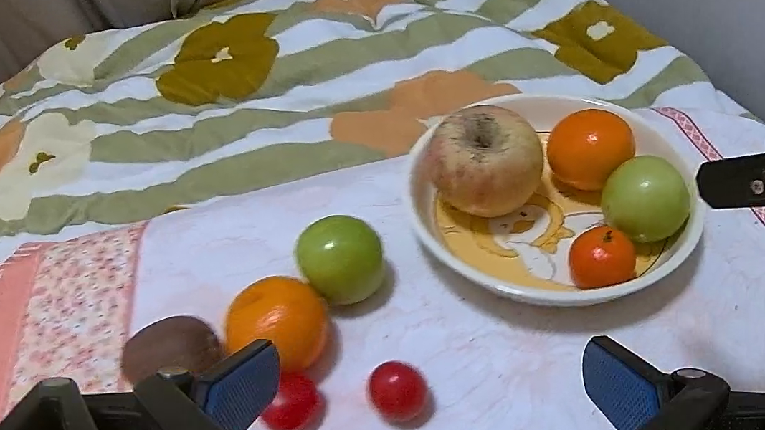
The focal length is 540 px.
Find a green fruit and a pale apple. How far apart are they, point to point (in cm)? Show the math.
Green fruit: at (338, 249), depth ≈ 29.4 cm
Pale apple: at (481, 162), depth ≈ 31.0 cm
Difference across the image ≈ 9.5 cm
Depth difference = 31.0 - 29.4 = 1.6 cm
Straight-line distance = sqrt(difference across the image^2 + depth difference^2) = sqrt(9.5^2 + 1.6^2) = 9.6 cm
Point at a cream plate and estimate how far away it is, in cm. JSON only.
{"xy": [517, 256], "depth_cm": 32.9}
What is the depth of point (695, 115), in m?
0.42
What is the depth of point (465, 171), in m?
0.31
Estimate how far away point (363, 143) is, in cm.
71.3
